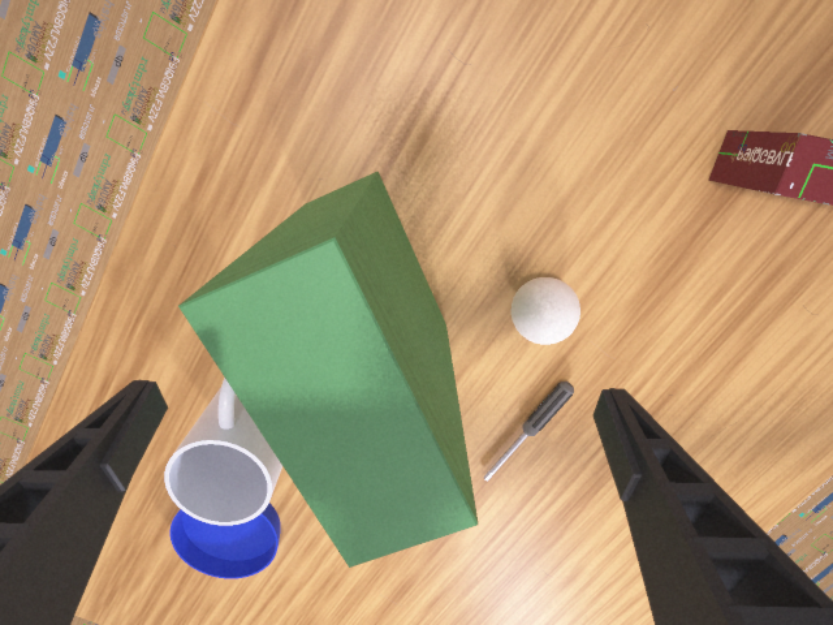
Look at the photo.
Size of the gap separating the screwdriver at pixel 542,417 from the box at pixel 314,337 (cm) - 10.4 cm
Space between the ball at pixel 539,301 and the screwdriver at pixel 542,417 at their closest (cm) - 5.1 cm
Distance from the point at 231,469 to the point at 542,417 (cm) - 25.1 cm
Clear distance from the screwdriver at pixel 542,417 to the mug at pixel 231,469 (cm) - 16.7 cm
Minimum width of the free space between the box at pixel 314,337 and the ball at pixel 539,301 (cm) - 4.8 cm
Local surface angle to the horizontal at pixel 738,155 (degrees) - 90°
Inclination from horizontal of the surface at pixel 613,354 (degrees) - 0°
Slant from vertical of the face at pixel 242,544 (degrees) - 90°
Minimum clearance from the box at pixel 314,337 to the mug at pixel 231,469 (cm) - 7.6 cm
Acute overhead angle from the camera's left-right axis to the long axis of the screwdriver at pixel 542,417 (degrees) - 56°
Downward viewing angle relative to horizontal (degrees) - 68°
